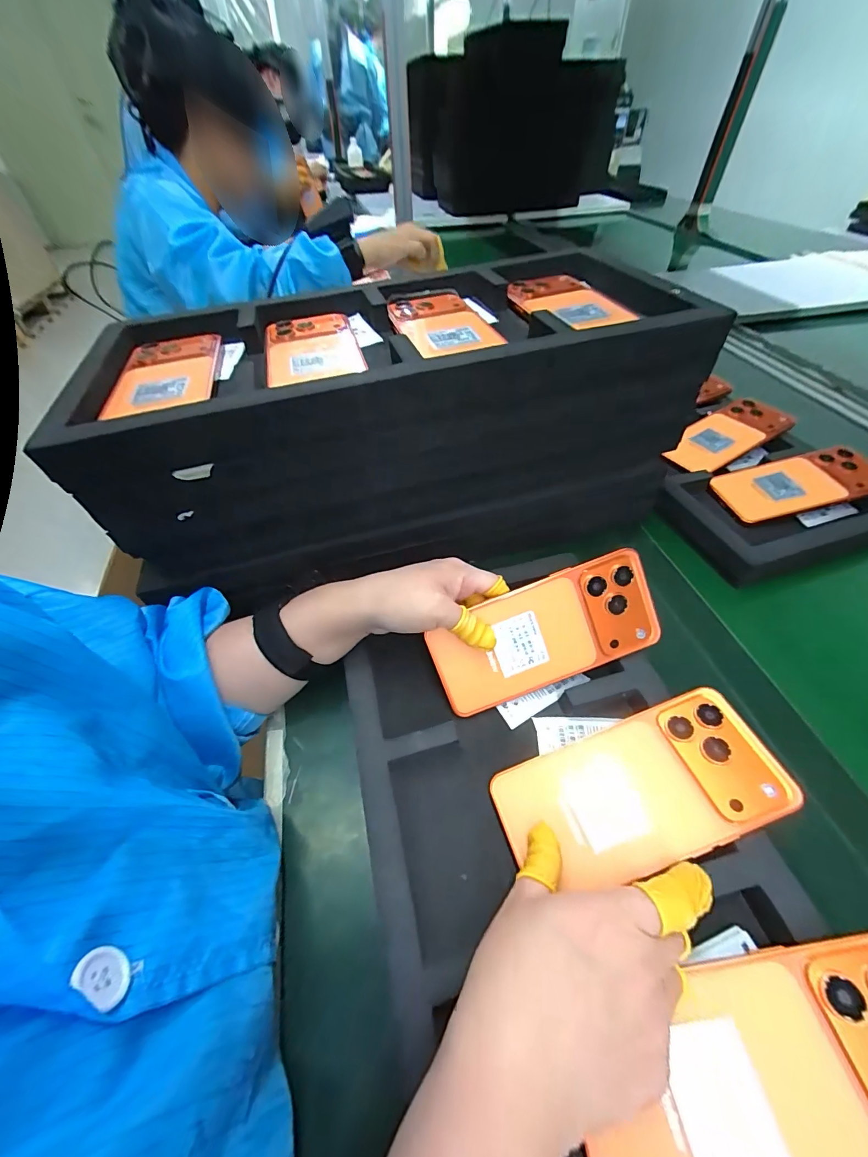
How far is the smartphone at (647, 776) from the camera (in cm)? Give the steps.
Opposite edges: (512, 852), (764, 743)
Physical span across the view ≈ 16.7 cm
Span in the image = √((764 − 512)² + (852 − 743)²) = 275 px
Focal length ≈ 410 px
Distance from the camera = focal length × physical span / span in the image = 410 × 16.7 / 275 = 24.9 cm
